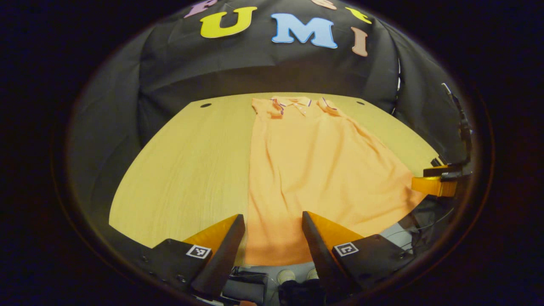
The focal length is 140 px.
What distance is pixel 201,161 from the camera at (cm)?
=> 25.5 cm
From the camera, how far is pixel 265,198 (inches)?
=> 7.5 in
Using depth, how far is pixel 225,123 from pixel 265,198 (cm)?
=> 31.1 cm
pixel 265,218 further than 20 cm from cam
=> nope
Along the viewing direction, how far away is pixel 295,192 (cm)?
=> 20.0 cm
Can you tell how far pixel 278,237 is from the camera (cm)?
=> 14.1 cm
